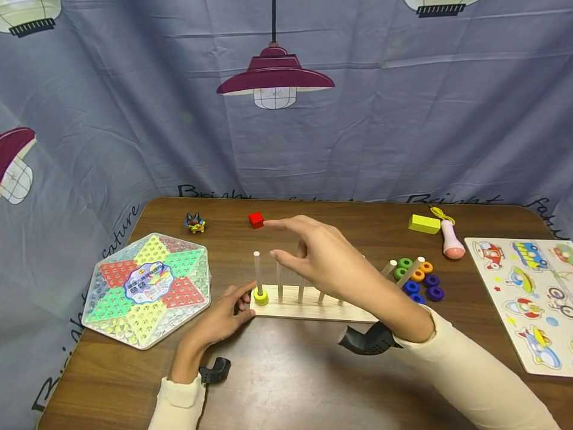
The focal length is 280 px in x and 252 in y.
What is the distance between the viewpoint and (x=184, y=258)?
62.7 centimetres

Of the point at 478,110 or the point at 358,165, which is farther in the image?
the point at 358,165

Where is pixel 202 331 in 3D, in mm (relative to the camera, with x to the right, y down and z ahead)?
(-142, 217, 460)

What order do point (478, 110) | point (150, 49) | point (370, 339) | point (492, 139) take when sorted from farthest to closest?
1. point (492, 139)
2. point (478, 110)
3. point (150, 49)
4. point (370, 339)

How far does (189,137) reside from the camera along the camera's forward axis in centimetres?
59.6

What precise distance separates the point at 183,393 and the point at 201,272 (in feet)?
0.851

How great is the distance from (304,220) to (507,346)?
1.570ft

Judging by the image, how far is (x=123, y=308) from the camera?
0.547m

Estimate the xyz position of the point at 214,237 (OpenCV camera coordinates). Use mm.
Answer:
(-181, 63, 691)

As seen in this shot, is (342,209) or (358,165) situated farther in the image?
(342,209)

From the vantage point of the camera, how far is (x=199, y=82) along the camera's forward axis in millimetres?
481

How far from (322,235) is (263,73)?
0.342 metres

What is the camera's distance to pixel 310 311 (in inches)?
22.01

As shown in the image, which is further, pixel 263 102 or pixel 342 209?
pixel 342 209

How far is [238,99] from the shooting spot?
0.510 m

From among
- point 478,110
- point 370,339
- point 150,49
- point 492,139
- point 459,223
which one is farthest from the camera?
point 459,223

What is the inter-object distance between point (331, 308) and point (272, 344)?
137mm

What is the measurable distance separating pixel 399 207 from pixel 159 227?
629mm

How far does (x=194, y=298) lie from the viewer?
22.31 inches

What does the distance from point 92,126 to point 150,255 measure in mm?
328

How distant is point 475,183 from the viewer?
0.736m

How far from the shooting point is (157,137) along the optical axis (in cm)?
59.9

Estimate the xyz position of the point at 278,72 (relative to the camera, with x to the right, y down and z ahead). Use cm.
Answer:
(-1.4, -26.8, 47.8)
